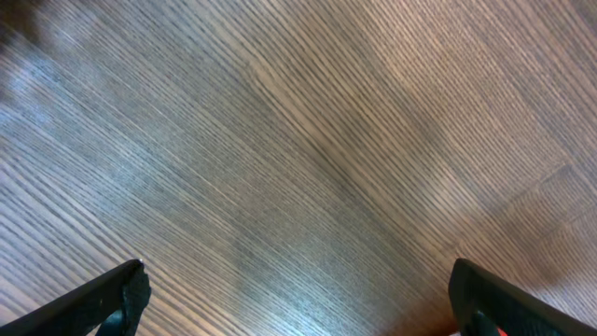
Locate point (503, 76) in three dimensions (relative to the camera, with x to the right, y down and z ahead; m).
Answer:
(0.108, -0.049, 0.159)

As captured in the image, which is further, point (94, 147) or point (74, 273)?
point (74, 273)

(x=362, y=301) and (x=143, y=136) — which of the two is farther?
(x=362, y=301)

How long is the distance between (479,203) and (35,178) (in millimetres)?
259

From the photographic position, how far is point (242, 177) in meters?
0.173

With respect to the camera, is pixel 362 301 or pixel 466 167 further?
pixel 362 301

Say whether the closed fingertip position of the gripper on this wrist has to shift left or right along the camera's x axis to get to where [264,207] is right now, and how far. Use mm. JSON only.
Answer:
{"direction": "left", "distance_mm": 20}

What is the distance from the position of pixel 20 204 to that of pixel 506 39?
28.4 cm

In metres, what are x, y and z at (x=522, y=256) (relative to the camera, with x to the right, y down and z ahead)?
(0.145, 0.057, 0.194)

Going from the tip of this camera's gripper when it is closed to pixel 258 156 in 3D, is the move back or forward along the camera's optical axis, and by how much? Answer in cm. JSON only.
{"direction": "forward", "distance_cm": 7.4}

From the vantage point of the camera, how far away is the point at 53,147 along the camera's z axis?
165 mm

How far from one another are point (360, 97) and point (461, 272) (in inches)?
3.95

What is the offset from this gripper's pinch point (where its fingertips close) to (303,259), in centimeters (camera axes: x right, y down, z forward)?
(0.3, 2.4, 9.6)

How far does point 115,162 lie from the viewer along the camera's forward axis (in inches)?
6.63

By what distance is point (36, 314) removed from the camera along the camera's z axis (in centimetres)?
6.3

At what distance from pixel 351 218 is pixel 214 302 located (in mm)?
107

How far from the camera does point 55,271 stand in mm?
190

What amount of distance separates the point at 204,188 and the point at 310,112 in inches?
2.91

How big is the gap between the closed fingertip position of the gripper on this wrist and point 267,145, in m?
0.088

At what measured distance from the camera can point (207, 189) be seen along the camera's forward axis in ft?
0.573

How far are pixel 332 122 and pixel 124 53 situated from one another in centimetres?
11.2

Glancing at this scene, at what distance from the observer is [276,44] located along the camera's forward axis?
0.152 m

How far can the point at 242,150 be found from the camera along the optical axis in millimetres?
168

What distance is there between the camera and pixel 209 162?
170mm

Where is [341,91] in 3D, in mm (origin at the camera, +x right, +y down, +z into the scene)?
(22, -40, 159)
